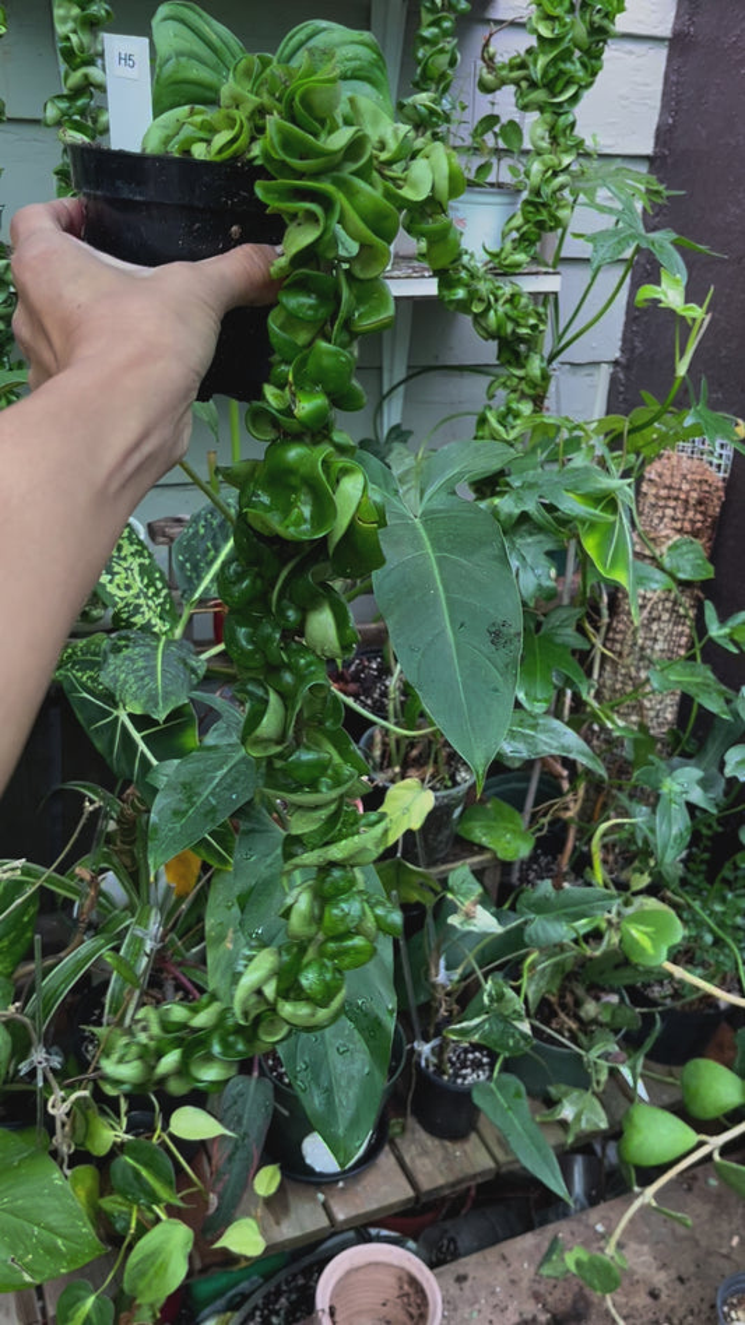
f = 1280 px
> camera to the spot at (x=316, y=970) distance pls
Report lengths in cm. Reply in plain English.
The camera is separated from the spot at (x=316, y=970) by 57.6 cm.
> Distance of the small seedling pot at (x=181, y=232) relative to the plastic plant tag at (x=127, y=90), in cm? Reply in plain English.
The plastic plant tag at (x=127, y=90) and the small seedling pot at (x=181, y=232) are 12.9 cm apart.
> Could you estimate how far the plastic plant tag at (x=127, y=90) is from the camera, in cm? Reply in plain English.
In camera coordinates, the plastic plant tag at (x=127, y=90) has a depth of 67.8 cm.
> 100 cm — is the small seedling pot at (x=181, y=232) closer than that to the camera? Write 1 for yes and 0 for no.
1
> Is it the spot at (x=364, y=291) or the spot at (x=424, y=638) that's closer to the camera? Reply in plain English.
In the depth comparison of the spot at (x=364, y=291) and the spot at (x=424, y=638), the closer one is the spot at (x=364, y=291).
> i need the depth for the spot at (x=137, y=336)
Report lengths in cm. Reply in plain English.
The spot at (x=137, y=336) is at a depth of 54.1 cm.
